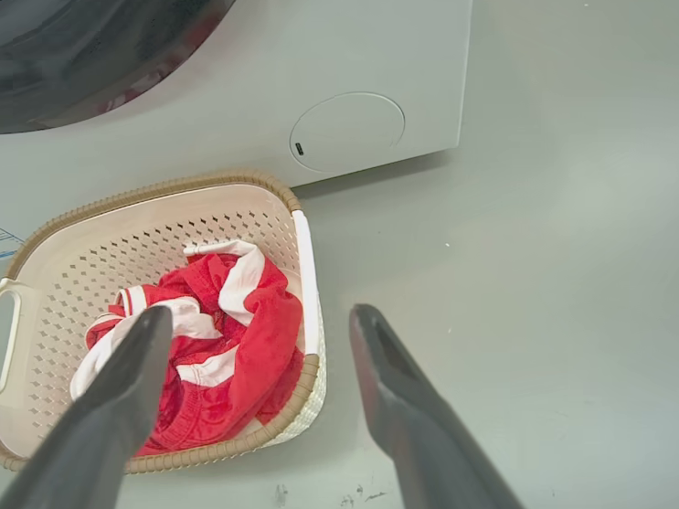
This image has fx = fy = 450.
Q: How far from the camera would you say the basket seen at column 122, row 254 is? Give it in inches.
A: 17.4 inches
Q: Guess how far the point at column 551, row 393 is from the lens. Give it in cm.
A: 37.9 centimeters
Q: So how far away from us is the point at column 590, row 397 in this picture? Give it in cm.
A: 37.1 centimeters
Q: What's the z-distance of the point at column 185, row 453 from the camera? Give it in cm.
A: 28.2 centimeters
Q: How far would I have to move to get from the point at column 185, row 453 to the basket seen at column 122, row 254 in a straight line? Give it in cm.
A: 24.2 centimeters
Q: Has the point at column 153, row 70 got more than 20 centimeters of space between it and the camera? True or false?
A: true
